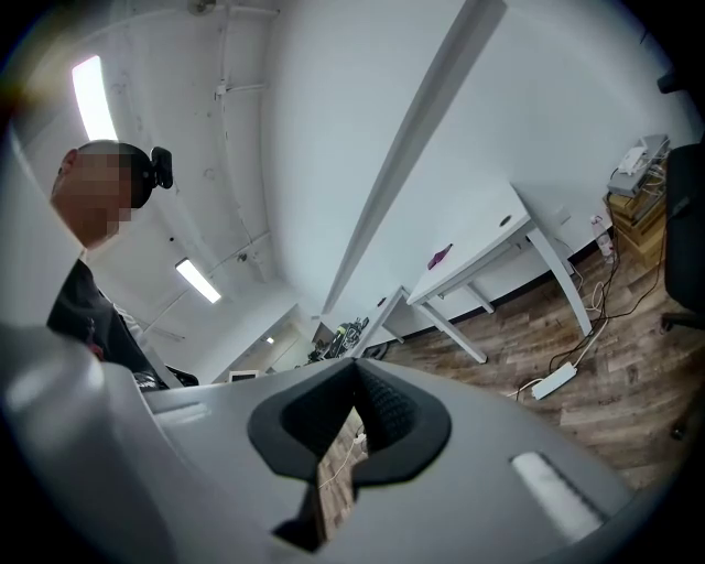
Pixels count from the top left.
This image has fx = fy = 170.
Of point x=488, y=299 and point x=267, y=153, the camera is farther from point x=267, y=153.
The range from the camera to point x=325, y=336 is 16.1 ft.
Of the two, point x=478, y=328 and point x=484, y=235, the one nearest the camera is point x=484, y=235.
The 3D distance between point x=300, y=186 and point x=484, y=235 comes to 5.6 ft.
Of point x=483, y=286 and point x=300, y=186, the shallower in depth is point x=483, y=286.
